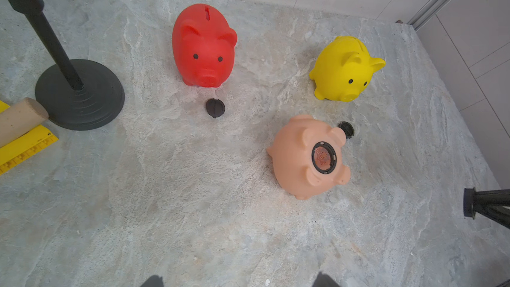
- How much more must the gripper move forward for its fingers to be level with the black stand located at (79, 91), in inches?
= 9.6
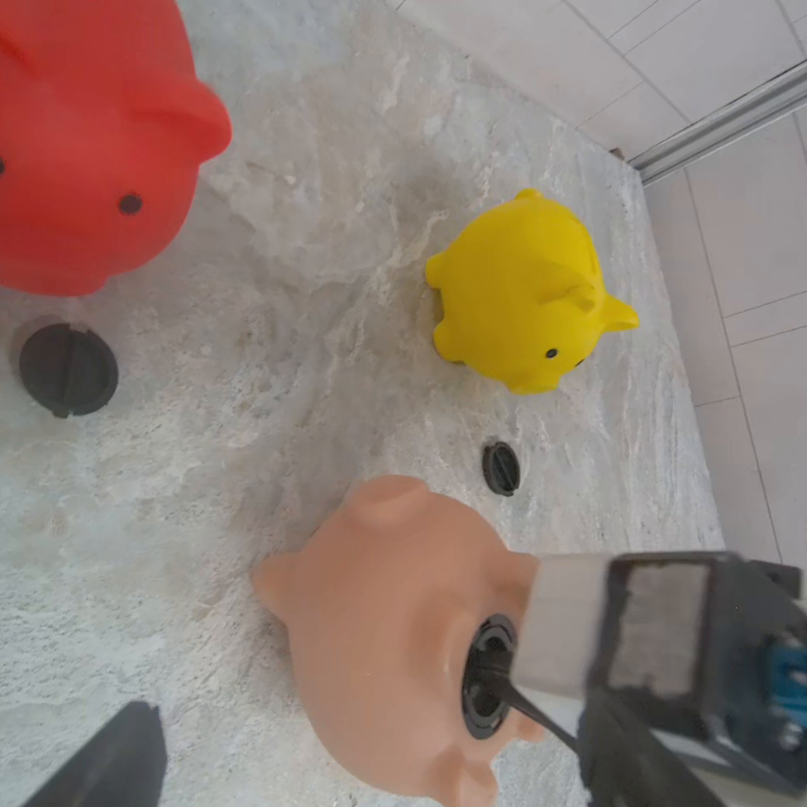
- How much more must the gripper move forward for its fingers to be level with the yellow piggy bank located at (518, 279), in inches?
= 10.3
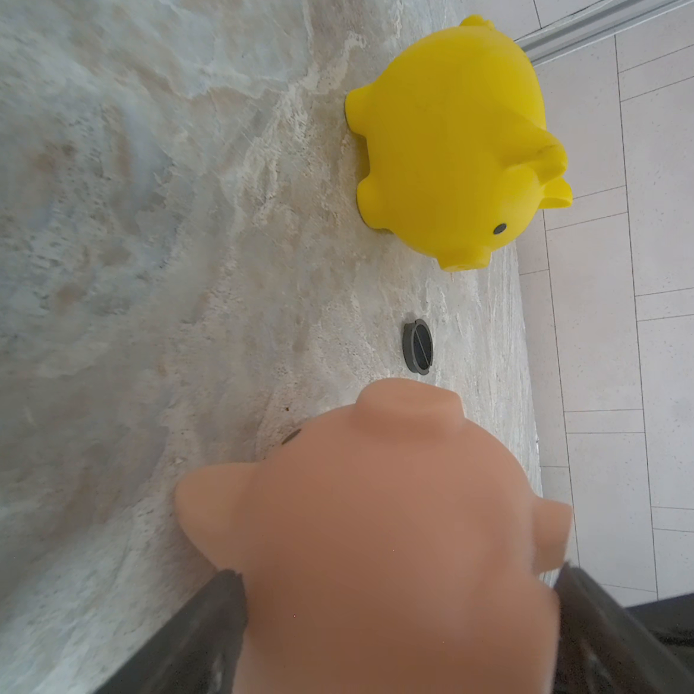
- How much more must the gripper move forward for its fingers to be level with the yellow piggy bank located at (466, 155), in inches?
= 6.1
